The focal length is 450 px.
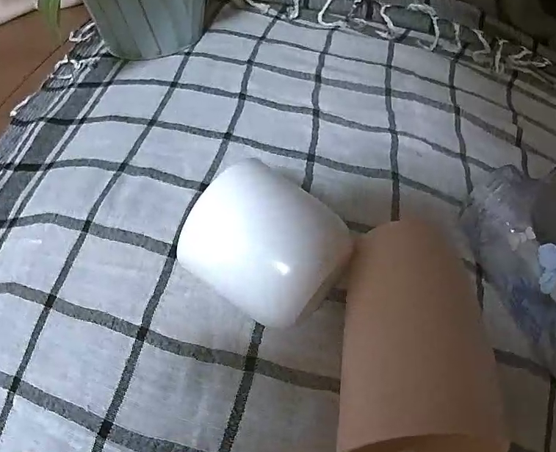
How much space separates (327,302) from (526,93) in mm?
343

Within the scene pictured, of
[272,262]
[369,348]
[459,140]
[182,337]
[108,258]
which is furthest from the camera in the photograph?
[459,140]

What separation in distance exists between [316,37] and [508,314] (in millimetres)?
314

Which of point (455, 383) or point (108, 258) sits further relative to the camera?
point (108, 258)

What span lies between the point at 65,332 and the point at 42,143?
17.3cm

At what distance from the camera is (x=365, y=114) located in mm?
351

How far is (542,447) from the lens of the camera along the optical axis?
197 mm

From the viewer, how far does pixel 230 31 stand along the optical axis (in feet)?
1.409

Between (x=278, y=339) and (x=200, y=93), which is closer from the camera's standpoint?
(x=278, y=339)

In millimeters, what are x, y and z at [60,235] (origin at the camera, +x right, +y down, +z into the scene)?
(-135, 1, 261)

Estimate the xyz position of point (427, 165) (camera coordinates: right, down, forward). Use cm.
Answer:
(11.0, -4.8, 32.0)

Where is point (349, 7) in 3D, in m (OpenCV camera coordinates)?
(0.080, -0.236, 0.439)

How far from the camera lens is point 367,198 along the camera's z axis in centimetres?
29.4

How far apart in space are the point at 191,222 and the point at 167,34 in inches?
10.25

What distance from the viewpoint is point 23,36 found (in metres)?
0.462

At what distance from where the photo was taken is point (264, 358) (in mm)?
221

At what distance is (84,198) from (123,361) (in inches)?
4.77

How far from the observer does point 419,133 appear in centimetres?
34.3

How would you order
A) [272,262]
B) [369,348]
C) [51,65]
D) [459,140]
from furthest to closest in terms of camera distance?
[51,65] > [459,140] > [272,262] > [369,348]

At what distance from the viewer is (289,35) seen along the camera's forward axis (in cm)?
42.7

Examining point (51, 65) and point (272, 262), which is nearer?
point (272, 262)

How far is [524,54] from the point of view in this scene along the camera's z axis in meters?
0.410

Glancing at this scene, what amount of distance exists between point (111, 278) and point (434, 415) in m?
0.186
